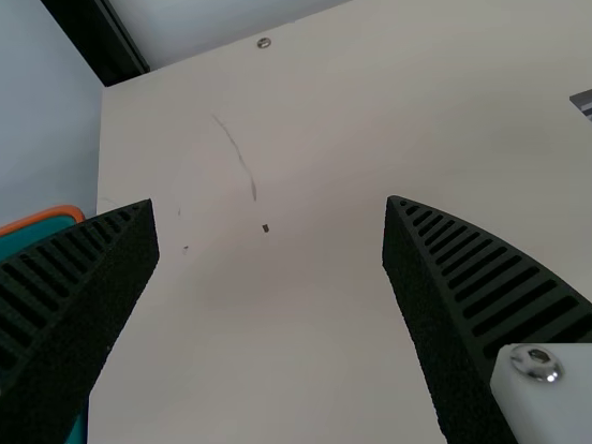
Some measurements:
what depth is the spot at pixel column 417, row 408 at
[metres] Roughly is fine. 0.22 m, roughly.
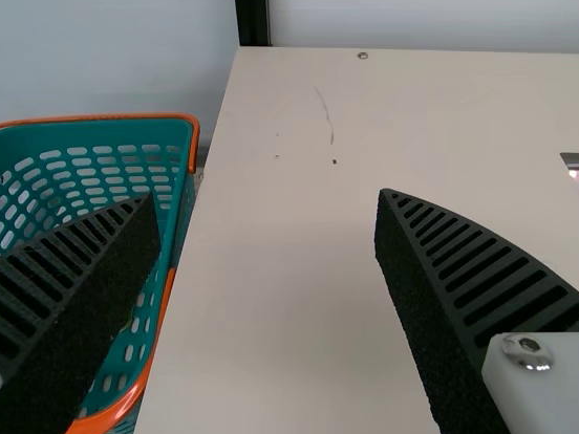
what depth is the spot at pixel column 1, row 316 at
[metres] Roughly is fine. 0.08 m, roughly.
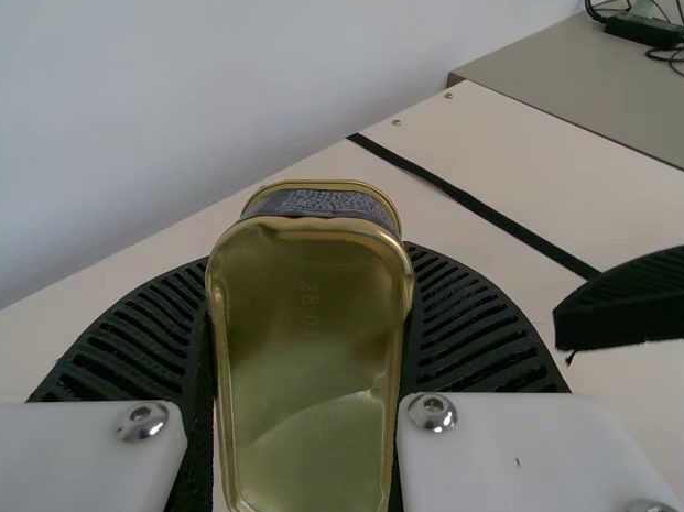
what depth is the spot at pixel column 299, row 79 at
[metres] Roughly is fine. 0.57 m, roughly.
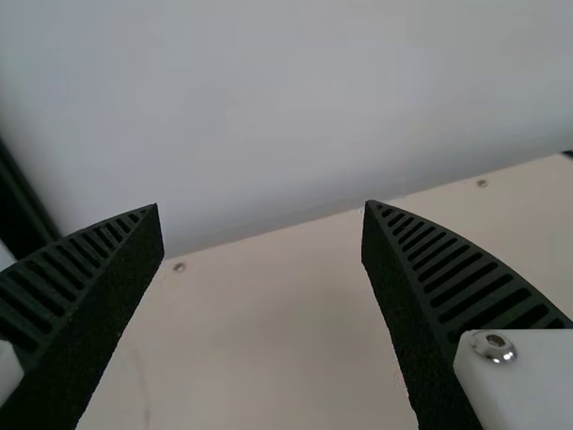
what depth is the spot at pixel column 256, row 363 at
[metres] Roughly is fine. 0.35 m, roughly.
